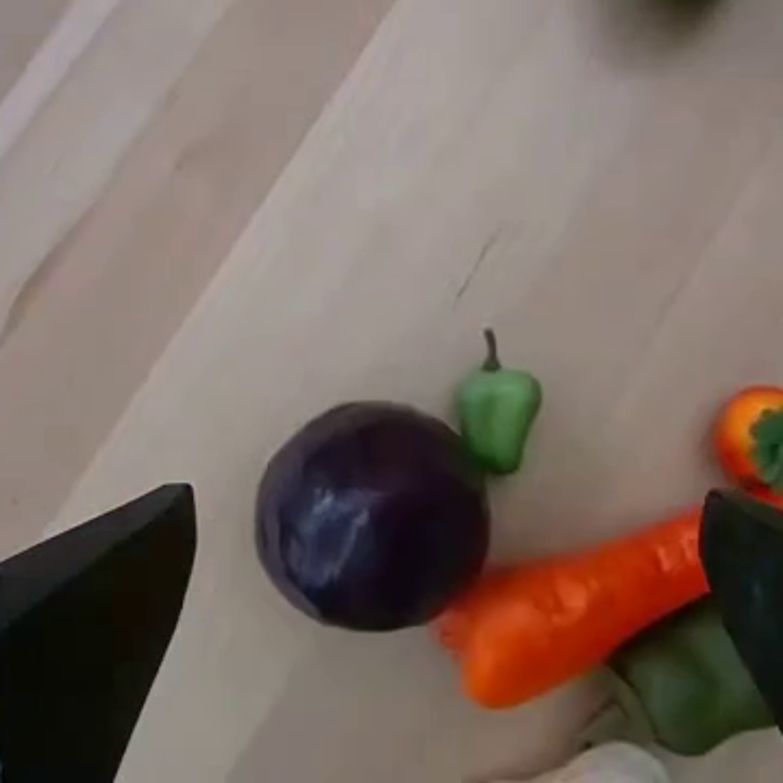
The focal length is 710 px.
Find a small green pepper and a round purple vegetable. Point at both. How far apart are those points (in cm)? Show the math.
Small green pepper: at (499, 414), depth: about 22.2 cm
Round purple vegetable: at (373, 516), depth: about 19.1 cm
Offset in the image plane: about 4.8 cm
Depth offset = 22.2 - 19.1 = 3.1 cm
Distance = sqrt(offset in the image plane^2 + depth offset^2) = sqrt(4.8^2 + 3.1^2) = 5.7 cm
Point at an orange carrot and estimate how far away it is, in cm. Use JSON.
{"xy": [586, 614], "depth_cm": 20.9}
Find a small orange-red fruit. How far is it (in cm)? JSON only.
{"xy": [775, 438], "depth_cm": 22.4}
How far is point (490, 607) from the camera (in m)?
0.212
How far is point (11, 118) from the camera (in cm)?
24.0
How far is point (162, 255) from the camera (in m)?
0.241
